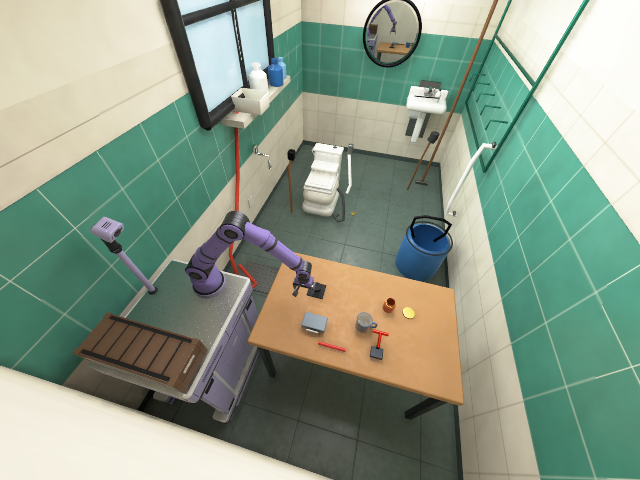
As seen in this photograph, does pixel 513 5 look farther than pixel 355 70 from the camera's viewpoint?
No

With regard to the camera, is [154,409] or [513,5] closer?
[154,409]

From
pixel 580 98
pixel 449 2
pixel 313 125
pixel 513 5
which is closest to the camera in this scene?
pixel 580 98

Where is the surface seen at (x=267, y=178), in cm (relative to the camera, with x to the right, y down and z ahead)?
(-67.3, -78.8, 335.3)

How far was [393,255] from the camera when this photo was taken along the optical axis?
3029 millimetres

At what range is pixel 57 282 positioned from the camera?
3.934 feet

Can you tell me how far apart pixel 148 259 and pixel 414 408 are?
2.063m

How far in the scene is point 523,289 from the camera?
5.037 ft

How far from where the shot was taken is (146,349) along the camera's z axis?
47.91 inches

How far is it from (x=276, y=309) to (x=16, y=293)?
3.732 ft

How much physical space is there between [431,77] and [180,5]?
3.046 m

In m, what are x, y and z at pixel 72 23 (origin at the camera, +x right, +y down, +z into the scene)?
(-0.995, -0.870, 1.051)

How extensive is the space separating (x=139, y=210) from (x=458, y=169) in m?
3.312

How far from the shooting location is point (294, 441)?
74.11 inches

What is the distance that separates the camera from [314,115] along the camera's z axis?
163.95 inches

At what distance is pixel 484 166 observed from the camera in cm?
239.1

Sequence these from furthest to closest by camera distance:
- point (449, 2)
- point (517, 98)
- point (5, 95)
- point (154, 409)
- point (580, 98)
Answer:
point (449, 2) > point (517, 98) > point (154, 409) > point (580, 98) > point (5, 95)

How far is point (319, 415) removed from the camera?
1990 millimetres

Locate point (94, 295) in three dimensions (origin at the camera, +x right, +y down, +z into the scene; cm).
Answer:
(-119.8, 29.5, 138.9)

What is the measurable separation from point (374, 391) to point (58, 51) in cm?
267.7

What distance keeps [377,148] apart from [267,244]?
365.8cm

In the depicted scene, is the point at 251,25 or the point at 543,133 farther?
the point at 251,25

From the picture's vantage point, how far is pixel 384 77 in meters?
3.533
